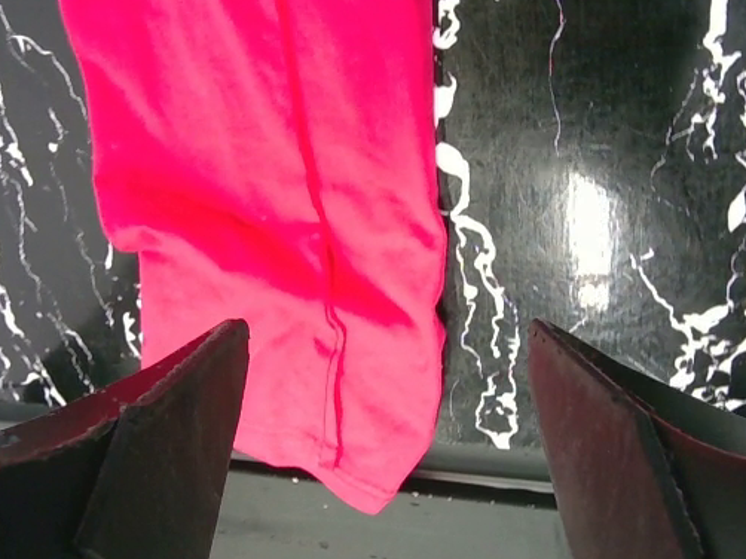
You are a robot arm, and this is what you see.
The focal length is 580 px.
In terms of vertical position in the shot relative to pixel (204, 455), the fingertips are further up.
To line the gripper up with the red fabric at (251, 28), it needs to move 6.2 cm to the left.
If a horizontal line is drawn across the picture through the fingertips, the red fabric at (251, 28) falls above it.
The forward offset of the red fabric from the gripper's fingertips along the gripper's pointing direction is 17.1 cm.
